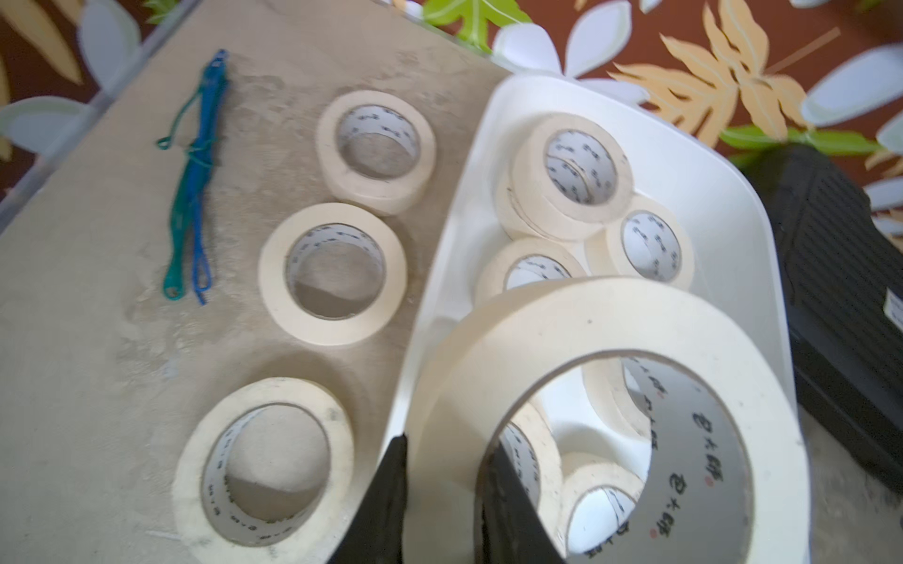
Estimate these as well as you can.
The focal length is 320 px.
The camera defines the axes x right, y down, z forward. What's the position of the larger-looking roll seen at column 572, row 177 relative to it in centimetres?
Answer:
[14.2, -10.7, 36.2]
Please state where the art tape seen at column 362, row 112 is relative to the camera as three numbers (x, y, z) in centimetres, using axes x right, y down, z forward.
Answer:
[-8.6, -15.5, 31.9]
